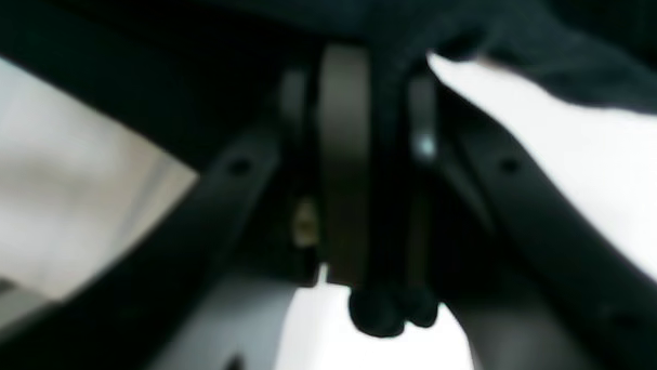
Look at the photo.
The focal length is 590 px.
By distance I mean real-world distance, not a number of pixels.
dist point 598,137 to point 315,88	10.4 centimeters
dist point 542,311 to point 349,268	4.7 centimeters
dist point 378,355 to point 23,271	13.1 centimeters
distance from camera to point 315,88	10.1 centimeters
proximity winner point 349,268 vs point 23,271	point 349,268
farther object (point 22,215 | point 542,311)	point 22,215
depth of point 598,137	16.7 centimeters
depth to point 378,355	20.1 centimeters
